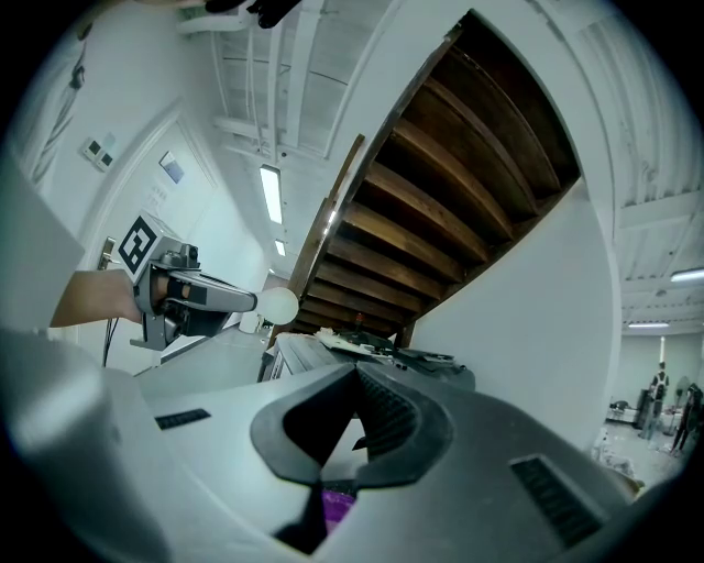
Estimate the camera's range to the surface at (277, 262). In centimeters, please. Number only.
414.7
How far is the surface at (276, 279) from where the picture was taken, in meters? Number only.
4.196
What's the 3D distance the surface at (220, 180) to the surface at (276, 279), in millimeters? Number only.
3054
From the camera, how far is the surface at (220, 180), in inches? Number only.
55.2
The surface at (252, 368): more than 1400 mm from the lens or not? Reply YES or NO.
YES
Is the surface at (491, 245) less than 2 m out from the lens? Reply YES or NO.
YES
